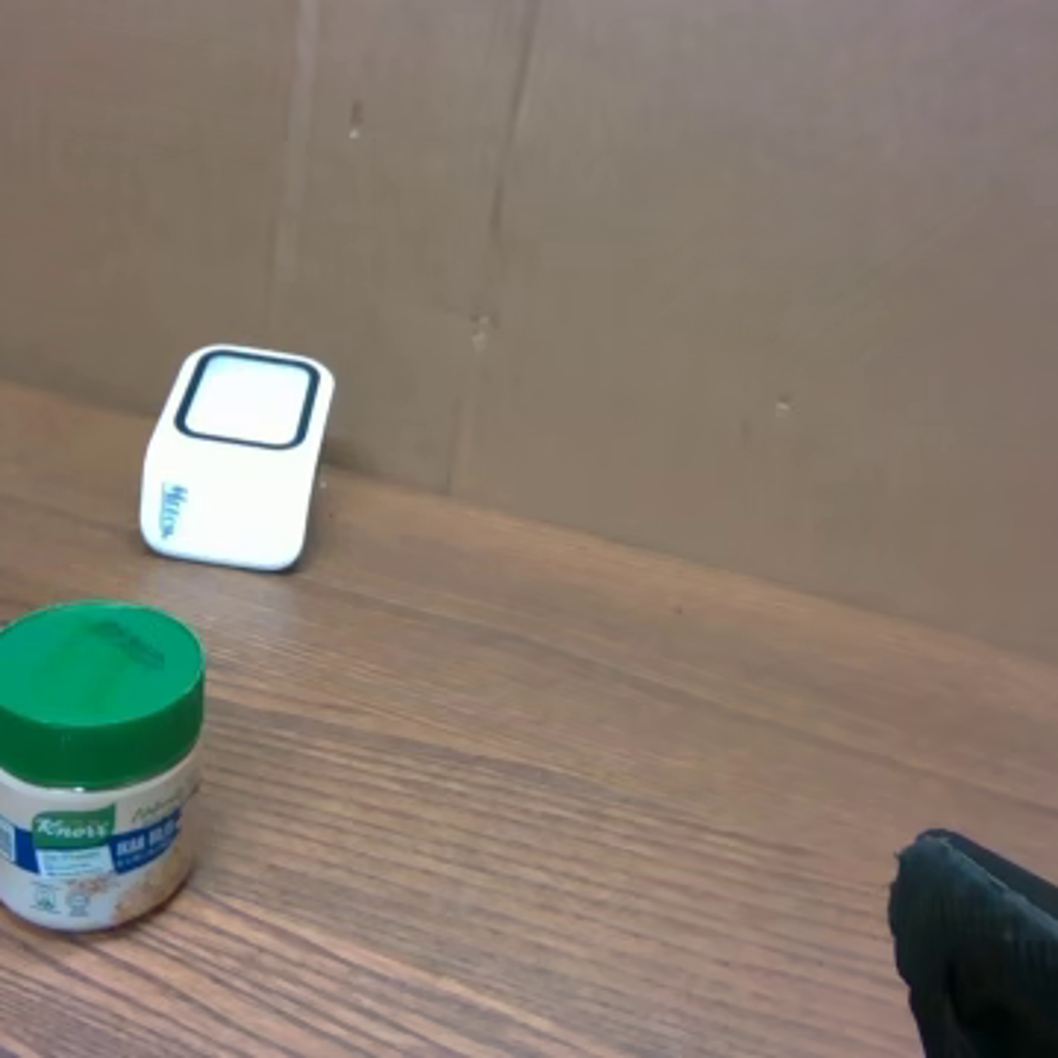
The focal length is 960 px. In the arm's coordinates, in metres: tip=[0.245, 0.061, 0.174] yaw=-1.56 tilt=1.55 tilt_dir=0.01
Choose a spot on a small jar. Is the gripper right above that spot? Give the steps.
Small jar: at (89, 700)
Spot straight below the gripper: below the image
Offset right in the image: about -0.082 m
Offset up in the image: about 0.148 m
Image right, in the arm's axes = (cos(yaw), sin(yaw)) = (cos(-1.56), sin(-1.56)) = (0.011, -1.000)
Image up, in the arm's axes = (-sin(yaw), cos(yaw)) = (1.000, 0.011)
Move = offset right * image right + offset up * image up = -0.082 * (0.011, -1.000) + 0.148 * (1.000, 0.011) = (0.147, 0.084) m
Goal = tip + move = (0.245, 0.061) + (0.147, 0.084) = (0.392, 0.145) m
Distance to move = sqrt(0.147^2 + 0.084^2) = 0.169 m
Lined up (within 0.02 m)? 0.169 >= 0.02, so no
